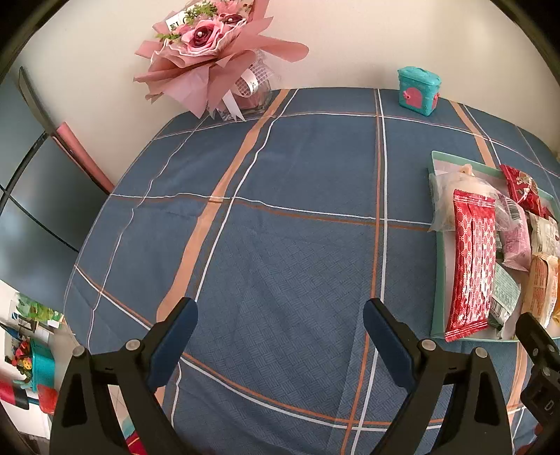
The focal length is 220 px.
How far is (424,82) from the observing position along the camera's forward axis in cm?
23.9

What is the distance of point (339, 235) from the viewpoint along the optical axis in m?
0.228

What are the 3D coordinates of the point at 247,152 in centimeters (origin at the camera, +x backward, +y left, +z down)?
(-34.4, 5.3, -14.9)

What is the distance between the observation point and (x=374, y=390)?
141mm

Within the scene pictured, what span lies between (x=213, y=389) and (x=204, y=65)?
18.64 inches

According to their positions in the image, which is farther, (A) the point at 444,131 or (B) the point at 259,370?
(A) the point at 444,131

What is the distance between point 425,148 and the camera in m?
0.253

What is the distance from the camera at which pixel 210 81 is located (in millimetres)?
300

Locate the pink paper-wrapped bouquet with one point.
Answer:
(209, 59)

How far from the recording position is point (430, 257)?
18.6 cm

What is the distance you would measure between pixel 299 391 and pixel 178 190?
353 millimetres

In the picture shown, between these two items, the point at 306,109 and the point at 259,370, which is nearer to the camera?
the point at 259,370

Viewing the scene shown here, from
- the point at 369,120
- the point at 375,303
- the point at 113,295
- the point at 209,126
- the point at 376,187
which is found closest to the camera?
the point at 375,303

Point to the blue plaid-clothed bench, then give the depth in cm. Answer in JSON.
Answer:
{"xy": [280, 209], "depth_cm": 26.5}

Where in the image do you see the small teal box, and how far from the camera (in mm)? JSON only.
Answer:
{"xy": [418, 91], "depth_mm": 267}

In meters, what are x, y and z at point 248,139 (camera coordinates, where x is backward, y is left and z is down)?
(-0.366, 0.056, -0.188)

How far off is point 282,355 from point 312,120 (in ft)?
1.216

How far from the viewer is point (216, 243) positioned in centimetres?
26.5

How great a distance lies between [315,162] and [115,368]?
0.309 meters

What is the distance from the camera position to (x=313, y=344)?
0.586 feet
